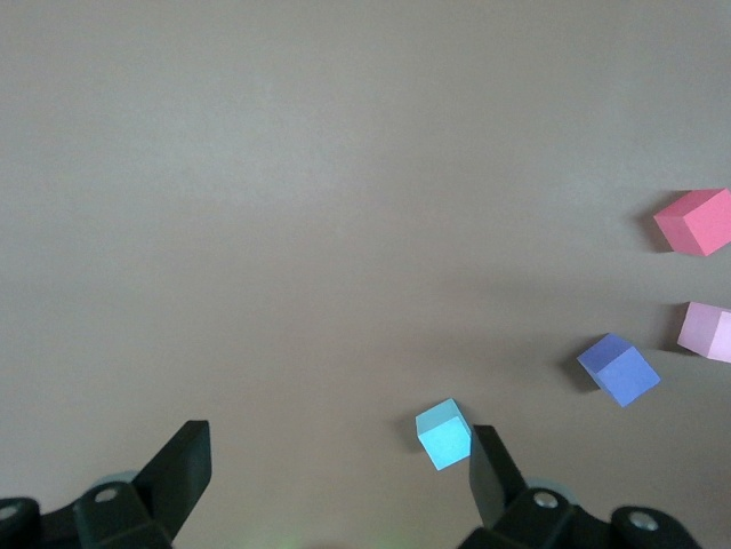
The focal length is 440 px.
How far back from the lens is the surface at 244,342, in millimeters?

Estimated at 651 mm.

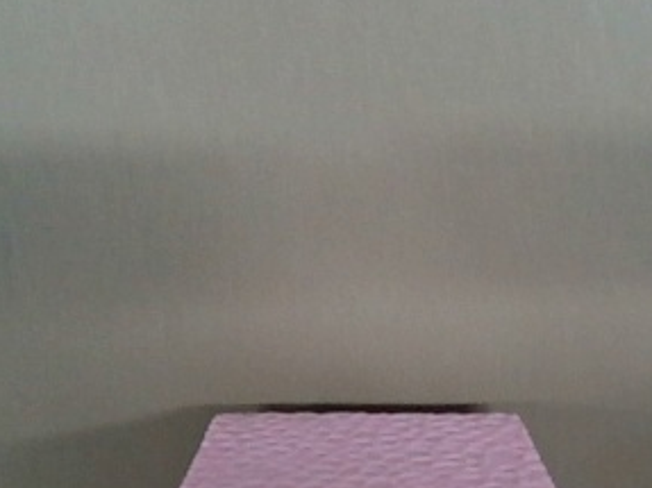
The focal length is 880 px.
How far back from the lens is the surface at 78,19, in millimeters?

Estimated at 166 mm.

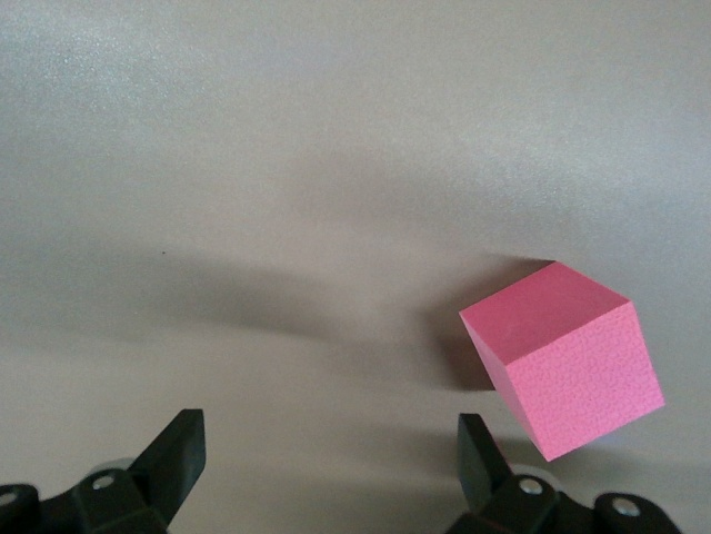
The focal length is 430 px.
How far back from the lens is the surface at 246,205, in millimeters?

Estimated at 210 mm.

